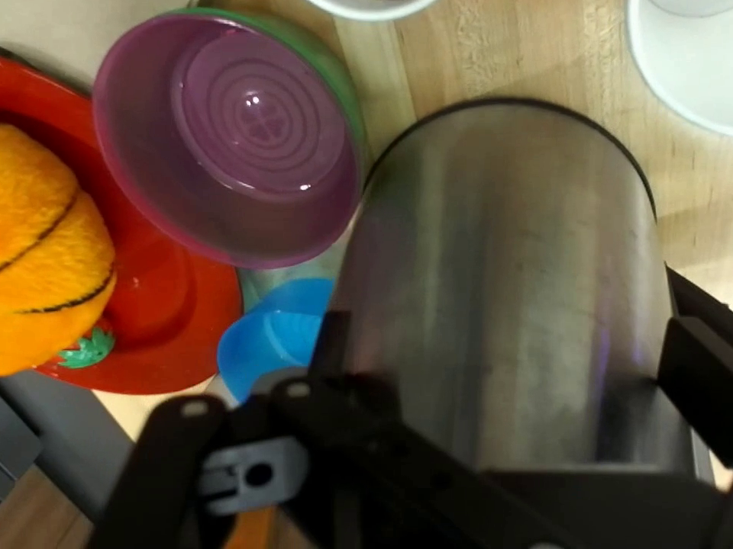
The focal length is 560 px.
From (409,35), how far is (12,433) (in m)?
3.02

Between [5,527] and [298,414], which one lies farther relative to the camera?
[5,527]

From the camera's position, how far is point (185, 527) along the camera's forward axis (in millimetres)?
82

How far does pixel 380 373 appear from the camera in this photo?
13.9 centimetres

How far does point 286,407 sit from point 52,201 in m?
0.24

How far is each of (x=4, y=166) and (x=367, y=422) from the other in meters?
0.26

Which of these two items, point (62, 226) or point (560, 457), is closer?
point (560, 457)

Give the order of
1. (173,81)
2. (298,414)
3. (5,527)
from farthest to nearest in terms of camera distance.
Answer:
(5,527) > (173,81) > (298,414)

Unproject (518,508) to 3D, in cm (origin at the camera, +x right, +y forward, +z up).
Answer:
(2.0, 7.3, -3.1)

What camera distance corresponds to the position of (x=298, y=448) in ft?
0.35

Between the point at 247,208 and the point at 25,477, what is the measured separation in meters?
2.97

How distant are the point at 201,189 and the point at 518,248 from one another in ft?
0.61

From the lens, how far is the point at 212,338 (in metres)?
0.38

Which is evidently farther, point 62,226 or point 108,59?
point 62,226

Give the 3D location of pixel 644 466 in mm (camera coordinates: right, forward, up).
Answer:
(64, 125, -44)

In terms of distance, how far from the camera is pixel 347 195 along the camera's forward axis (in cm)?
25.7

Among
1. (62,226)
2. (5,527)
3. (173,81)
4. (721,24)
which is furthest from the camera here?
(5,527)

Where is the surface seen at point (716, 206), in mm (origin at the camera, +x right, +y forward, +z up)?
(165, 252, 32)

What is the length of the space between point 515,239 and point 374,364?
5.7 cm

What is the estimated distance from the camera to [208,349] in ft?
1.27

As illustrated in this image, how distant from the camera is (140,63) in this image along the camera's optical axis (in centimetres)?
25.0

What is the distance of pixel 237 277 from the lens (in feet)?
1.13

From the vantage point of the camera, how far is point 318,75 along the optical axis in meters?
0.21
